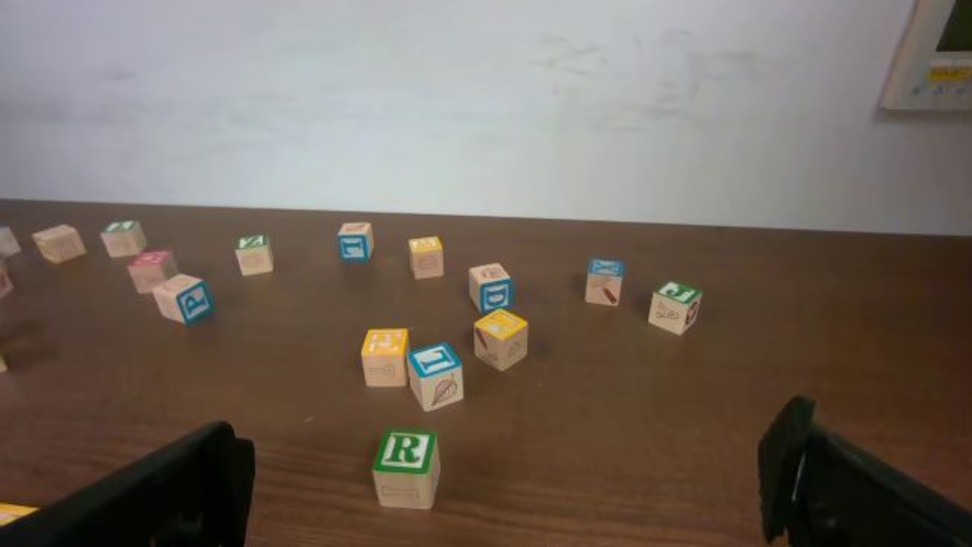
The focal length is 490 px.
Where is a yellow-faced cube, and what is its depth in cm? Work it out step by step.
Location: (386, 341)
Endpoints: (385, 330), (385, 386)
Apparent size = 386 − 330 = 56 px
Real size ≈ 4.1 cm
Distance from the camera = focal length × real size ÷ apparent size = 490 × 4.1 ÷ 56 = 35.9 cm
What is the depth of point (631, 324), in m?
0.423
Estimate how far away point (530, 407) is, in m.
0.340
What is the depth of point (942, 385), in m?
0.352
